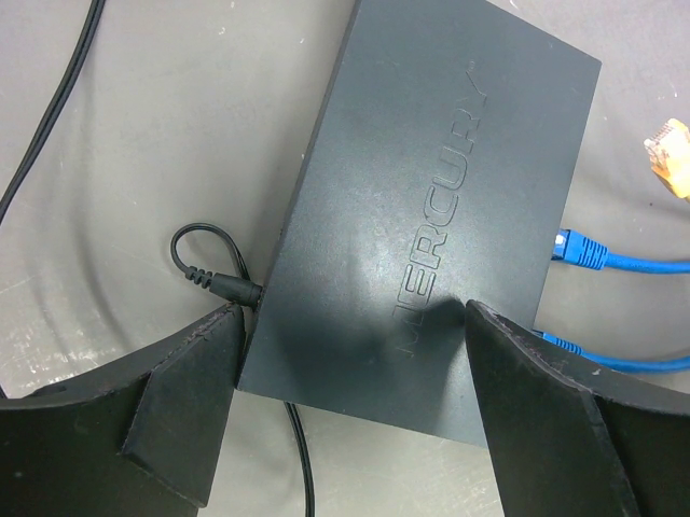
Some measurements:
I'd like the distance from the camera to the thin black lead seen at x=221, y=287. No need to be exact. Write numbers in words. Fifteen centimetres
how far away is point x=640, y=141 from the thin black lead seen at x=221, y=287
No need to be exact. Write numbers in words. Twenty-one centimetres
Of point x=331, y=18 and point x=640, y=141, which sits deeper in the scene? Point x=640, y=141
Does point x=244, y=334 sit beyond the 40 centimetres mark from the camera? No
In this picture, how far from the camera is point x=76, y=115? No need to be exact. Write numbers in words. Fourteen centimetres
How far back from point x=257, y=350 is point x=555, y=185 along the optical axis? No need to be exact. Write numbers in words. Three centimetres
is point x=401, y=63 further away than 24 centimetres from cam No
